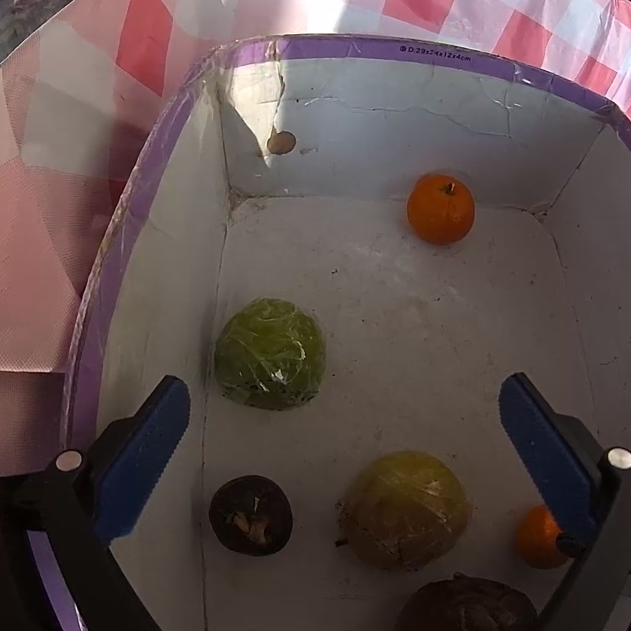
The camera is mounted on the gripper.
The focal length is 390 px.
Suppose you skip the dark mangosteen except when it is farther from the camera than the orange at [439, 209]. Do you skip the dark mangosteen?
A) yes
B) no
A) yes
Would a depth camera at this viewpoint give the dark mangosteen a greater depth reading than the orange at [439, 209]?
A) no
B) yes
A) no
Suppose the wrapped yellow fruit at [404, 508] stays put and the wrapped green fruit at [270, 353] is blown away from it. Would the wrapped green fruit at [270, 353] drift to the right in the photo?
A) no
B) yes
A) no
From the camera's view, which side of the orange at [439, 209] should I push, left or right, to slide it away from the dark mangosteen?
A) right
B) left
B) left
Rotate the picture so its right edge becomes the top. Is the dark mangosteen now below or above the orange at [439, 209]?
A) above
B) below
B) below
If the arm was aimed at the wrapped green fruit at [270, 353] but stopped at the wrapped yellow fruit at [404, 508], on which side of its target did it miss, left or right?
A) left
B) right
B) right
